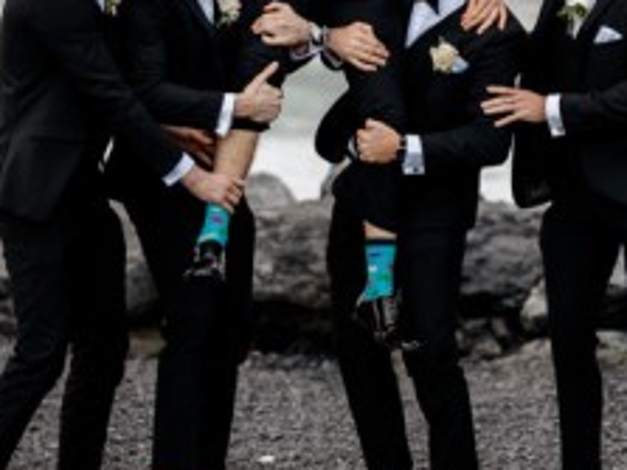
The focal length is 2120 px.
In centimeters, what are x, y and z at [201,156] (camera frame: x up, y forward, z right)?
(27, 738, -39)

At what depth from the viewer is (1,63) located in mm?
7412

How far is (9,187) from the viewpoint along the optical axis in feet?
23.1

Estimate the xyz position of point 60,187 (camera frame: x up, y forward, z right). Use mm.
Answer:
(159, 7049, -834)

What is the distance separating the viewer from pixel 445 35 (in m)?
7.39

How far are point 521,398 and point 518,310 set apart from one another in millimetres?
1522

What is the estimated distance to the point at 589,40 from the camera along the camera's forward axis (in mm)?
7355

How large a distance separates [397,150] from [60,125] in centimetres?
113

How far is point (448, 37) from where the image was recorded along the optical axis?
291 inches

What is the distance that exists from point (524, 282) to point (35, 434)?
12.2 feet

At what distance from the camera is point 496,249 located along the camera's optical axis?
12308mm

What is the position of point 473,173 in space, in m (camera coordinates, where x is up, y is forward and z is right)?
(0.22, 7.46, 0.56)

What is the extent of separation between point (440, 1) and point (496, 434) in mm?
2872

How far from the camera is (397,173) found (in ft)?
23.9

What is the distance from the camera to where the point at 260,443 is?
9.53 metres

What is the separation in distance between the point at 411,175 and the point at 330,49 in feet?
1.79

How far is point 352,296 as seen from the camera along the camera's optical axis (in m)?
7.49

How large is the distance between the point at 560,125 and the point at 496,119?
0.73ft
